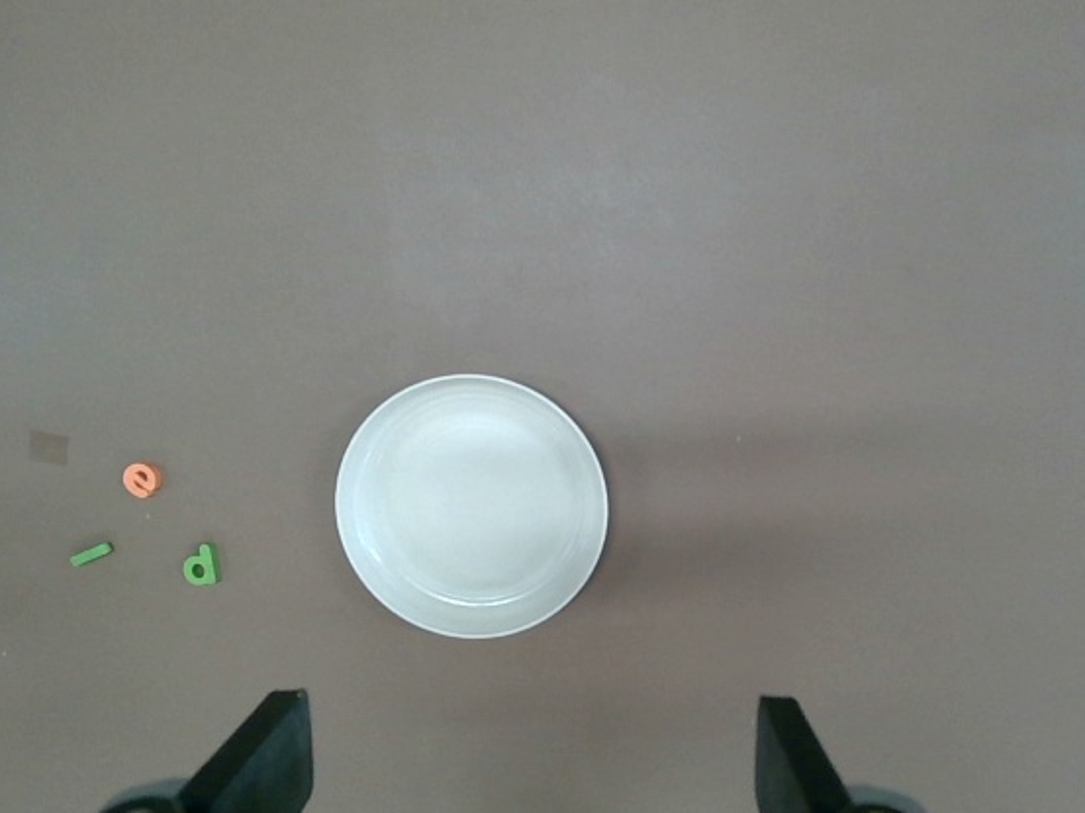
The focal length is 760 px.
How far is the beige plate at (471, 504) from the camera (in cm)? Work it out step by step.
Actual size ≈ 20.0 cm
Edge pixels: (335, 506), (608, 506)
Size in the image = 608 − 335 = 273 px
Depth = focal length × actual size ÷ size in the image = 760 × 20.0 ÷ 273 = 55.7 cm
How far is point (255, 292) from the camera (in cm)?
55.5
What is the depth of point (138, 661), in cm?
60.6
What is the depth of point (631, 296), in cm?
54.7
